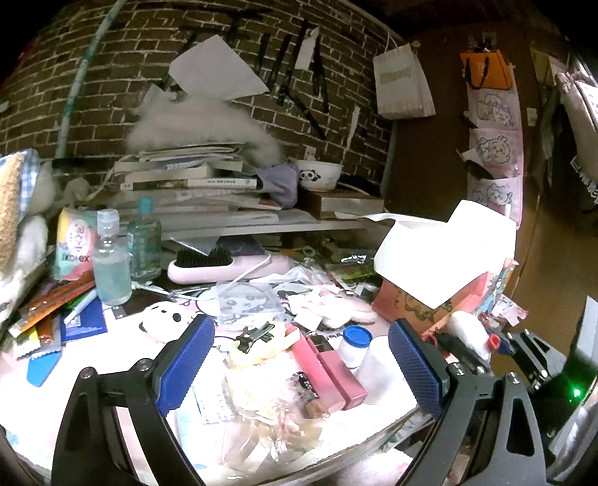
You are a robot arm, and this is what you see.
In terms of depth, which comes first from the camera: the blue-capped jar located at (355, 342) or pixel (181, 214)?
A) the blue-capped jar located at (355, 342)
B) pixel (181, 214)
A
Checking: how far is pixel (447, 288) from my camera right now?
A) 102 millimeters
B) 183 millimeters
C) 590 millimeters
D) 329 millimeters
B
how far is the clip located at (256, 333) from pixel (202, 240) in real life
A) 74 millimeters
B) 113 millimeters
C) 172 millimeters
C
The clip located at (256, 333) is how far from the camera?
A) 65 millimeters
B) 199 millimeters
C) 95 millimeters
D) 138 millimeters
B
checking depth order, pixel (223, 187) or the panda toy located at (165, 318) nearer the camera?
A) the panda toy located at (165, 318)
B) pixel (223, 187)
A
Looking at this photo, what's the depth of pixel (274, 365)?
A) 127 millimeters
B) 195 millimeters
B
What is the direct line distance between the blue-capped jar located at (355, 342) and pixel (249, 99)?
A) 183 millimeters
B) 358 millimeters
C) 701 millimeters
C
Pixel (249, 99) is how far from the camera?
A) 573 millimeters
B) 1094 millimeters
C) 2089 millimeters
A
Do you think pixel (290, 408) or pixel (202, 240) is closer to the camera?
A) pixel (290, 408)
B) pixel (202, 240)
A
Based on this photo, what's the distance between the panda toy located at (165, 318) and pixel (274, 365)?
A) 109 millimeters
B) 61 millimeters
A
